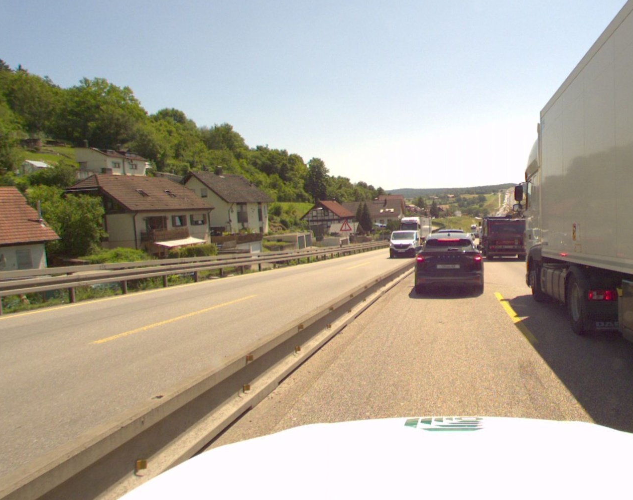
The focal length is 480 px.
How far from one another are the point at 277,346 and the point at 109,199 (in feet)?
165

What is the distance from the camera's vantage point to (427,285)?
11.7 meters

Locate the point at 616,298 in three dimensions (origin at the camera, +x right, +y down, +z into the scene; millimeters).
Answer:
(4003, 662, 5740)

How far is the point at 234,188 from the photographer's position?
83833mm

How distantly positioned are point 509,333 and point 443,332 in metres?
1.02

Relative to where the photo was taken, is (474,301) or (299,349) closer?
(299,349)

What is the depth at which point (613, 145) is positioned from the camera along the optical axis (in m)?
4.78

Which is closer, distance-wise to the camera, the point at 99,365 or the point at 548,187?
the point at 99,365

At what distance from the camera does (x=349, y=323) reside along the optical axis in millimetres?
8597

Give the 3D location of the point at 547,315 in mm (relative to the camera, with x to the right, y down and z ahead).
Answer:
(4271, 1225, 8264)

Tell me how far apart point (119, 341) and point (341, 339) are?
134 inches

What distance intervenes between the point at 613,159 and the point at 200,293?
40.9ft

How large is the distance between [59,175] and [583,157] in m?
79.2

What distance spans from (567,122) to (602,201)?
82.6 inches

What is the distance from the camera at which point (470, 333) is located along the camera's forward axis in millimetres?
7096

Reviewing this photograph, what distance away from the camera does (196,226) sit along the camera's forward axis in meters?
61.1

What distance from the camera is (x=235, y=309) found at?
11246 millimetres

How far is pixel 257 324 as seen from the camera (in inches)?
362

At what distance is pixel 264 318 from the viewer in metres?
9.85

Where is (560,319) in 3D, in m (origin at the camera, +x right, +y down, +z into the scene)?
(4.33, 1.24, 7.86)

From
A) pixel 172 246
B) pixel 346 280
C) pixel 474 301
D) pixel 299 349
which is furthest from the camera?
pixel 172 246

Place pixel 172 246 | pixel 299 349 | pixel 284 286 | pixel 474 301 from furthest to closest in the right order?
pixel 172 246, pixel 284 286, pixel 474 301, pixel 299 349

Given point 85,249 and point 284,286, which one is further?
point 85,249
